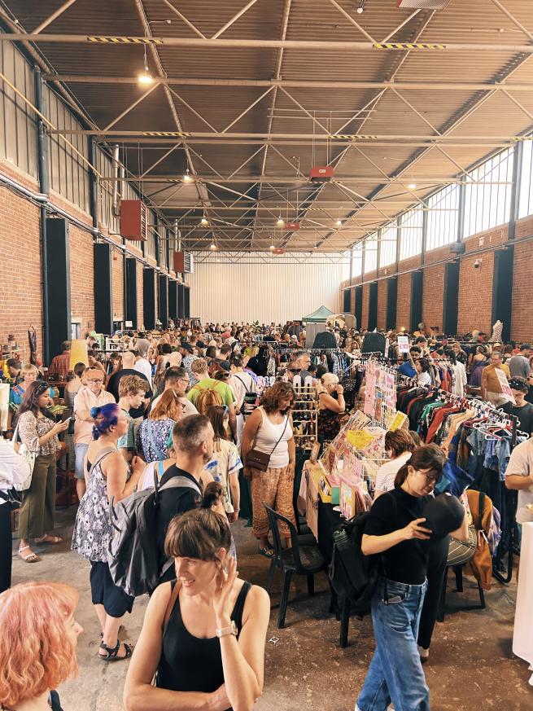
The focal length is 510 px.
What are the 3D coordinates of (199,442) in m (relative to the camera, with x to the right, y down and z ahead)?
(-0.34, 0.44, 2.60)

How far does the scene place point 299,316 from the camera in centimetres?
3800

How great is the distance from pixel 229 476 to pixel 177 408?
76 centimetres

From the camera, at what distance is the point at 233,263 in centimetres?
3750

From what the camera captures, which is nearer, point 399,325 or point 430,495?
point 430,495

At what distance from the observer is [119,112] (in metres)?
12.5

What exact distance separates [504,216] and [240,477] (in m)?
13.9

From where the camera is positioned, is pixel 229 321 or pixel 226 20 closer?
pixel 226 20

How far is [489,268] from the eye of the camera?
54.0 ft

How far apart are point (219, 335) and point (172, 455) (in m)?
15.3

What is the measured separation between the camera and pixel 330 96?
11312 millimetres

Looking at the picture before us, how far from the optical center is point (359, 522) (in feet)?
8.52

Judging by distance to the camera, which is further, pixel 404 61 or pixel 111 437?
pixel 404 61

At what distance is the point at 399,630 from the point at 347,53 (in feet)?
32.2

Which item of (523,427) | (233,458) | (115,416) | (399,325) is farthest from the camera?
(399,325)

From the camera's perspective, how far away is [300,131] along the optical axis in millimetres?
13727

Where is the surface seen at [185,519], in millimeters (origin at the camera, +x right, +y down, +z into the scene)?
(-267, 542, 1705)

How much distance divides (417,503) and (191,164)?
15.2m

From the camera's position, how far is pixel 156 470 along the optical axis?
9.93ft

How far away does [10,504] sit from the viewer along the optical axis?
12.5 ft

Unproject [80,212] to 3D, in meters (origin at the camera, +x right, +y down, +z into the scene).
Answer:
(-4.61, -3.56, 12.78)

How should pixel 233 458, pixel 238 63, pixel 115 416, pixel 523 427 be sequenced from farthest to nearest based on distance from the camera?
pixel 238 63 → pixel 523 427 → pixel 233 458 → pixel 115 416

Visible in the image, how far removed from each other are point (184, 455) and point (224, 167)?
1627 cm
